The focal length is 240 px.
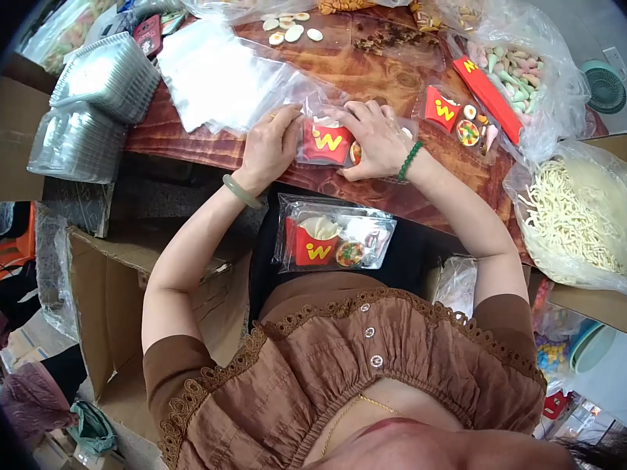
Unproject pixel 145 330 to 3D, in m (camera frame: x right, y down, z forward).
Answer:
(-0.214, 0.117, 0.231)

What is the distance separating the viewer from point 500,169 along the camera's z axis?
0.397 metres

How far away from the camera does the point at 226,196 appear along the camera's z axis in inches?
11.85

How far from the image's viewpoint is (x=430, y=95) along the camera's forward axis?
35.5cm

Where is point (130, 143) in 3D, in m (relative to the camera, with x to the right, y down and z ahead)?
(-0.381, -0.189, 0.363)

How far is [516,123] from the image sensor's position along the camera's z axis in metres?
0.358

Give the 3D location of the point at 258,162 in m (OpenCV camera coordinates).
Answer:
(-0.072, -0.093, 0.295)

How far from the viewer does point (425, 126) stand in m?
0.383

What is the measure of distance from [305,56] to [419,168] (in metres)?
0.304

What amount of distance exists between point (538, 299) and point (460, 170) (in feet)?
3.796

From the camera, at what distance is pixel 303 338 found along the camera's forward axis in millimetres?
223

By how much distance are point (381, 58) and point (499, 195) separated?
383mm

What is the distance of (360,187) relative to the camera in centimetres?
39.0

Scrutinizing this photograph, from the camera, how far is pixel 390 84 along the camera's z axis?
0.373 meters

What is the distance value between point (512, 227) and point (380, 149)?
38.7 centimetres

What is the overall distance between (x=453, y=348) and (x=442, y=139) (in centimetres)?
37.9

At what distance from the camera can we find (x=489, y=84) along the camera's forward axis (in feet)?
1.131
